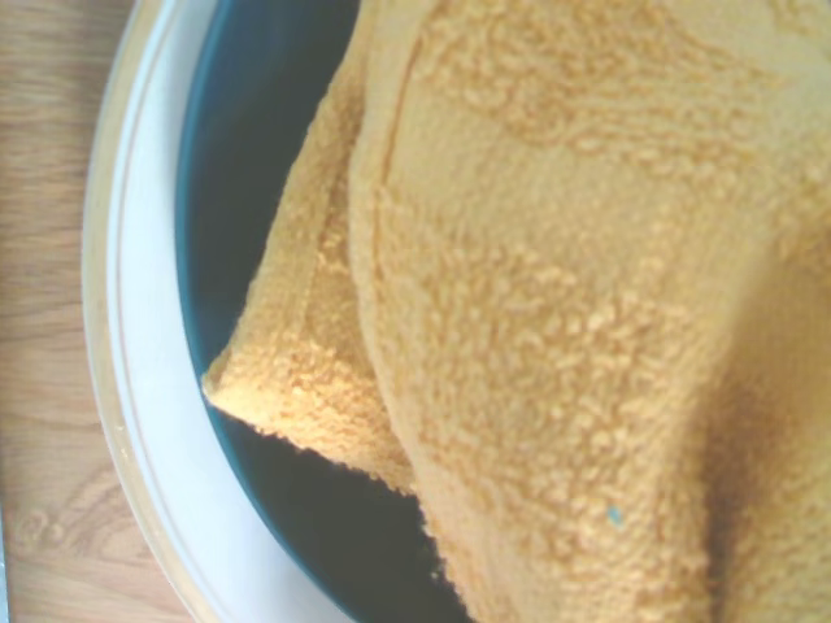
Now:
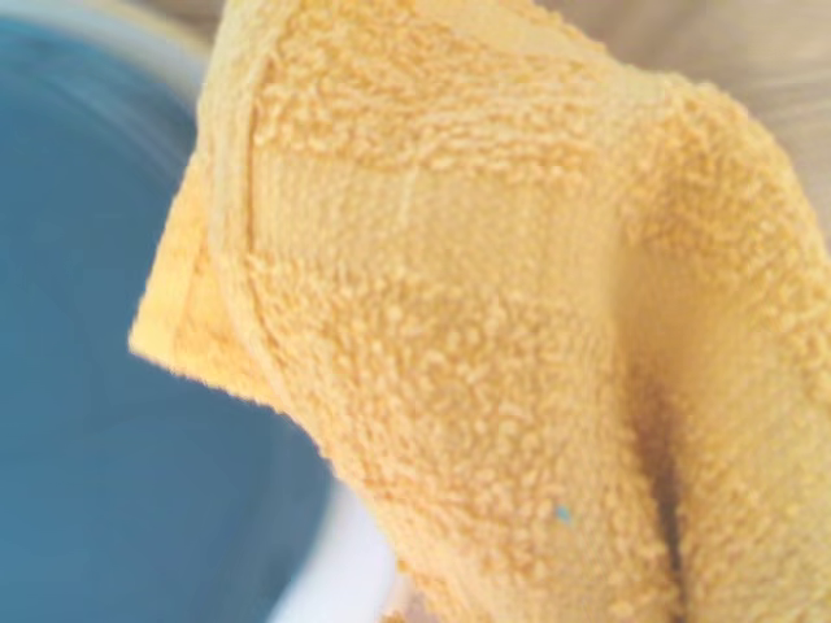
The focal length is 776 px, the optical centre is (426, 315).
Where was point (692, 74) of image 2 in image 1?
out of view
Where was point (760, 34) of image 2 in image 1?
out of view
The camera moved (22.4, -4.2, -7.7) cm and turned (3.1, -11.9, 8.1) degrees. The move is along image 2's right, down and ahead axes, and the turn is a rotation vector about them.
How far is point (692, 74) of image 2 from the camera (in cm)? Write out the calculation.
Match in image 1: out of view, so can't triangulate
Estimated depth ≈ 21.2 cm
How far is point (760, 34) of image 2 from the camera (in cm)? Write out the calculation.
Match in image 1: out of view, so can't triangulate
Estimated depth ≈ 20.9 cm
